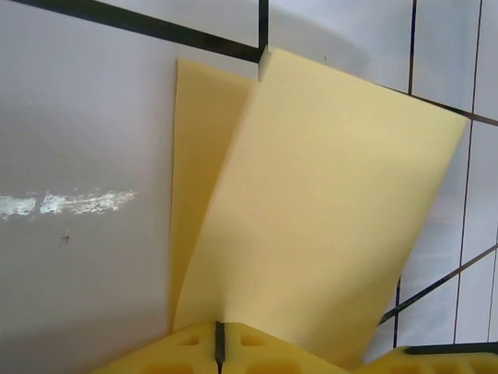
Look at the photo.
- Find the left/right offset of the yellow paper @ 301,274 relative to the tips of the gripper.
A. 26 mm to the left B. 26 mm to the right
- B
- How far does the TCP still need to travel forward to reach the level of the yellow paper @ 301,274?
A. 75 mm B. 132 mm C. 43 mm D. 24 mm
- D
